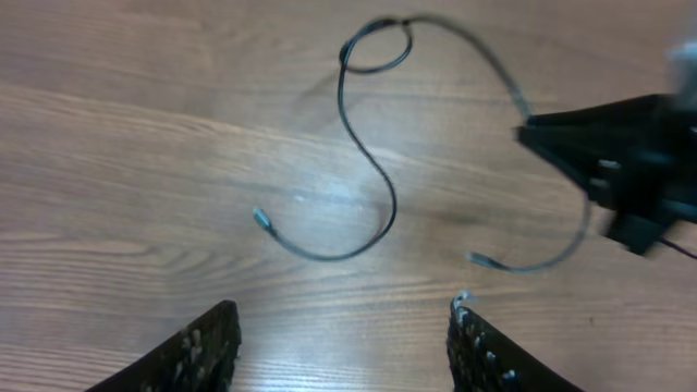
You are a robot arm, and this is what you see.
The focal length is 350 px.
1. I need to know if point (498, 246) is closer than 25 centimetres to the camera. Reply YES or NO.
NO.
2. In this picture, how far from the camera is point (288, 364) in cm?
43.2
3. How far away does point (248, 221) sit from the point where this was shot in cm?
43.8
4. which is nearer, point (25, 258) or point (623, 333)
point (25, 258)
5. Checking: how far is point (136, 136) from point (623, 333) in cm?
72.6
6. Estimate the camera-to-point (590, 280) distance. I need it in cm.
51.8
